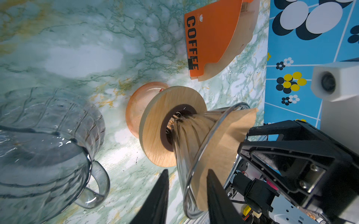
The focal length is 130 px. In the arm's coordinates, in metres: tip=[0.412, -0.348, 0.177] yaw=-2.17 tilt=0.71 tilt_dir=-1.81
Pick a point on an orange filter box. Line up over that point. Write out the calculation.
Orange filter box: at (210, 35)
Spot straight below the gripper: (151, 141)
Offset right in the picture ≈ 0.123 m
Offset up in the picture ≈ 0.126 m
Picture right, in the arm's axes = (cos(yaw), sin(yaw)) = (cos(-2.17), sin(-2.17)) = (-0.564, -0.826)
Picture up, in the arm's axes = (-sin(yaw), cos(yaw)) = (0.826, -0.564)
Move = offset right × picture right + offset up × picture up = 0.123 × (-0.564, -0.826) + 0.126 × (0.826, -0.564) = (0.035, -0.173) m
Goal = tip + move = (0.412, -0.348) + (0.035, -0.173) = (0.447, -0.521) m
Length of the move = √(0.035² + (-0.173)²) = 0.177 m
Lined up already (within 0.02 m)? 0.177 ≥ 0.02, so no
